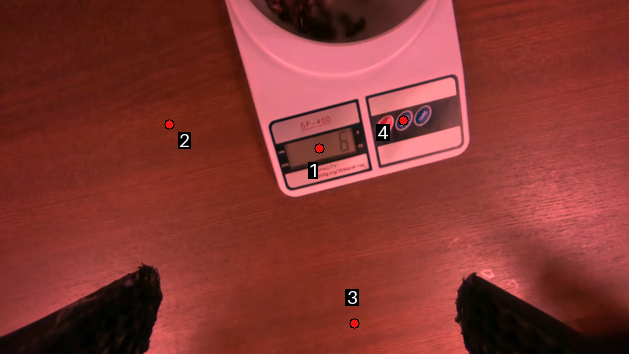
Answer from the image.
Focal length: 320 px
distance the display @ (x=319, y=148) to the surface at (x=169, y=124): 5 inches
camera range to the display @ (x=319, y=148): 10 inches
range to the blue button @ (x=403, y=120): 9 inches
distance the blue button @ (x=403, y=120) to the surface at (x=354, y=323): 7 inches
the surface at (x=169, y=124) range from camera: 10 inches
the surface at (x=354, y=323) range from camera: 11 inches
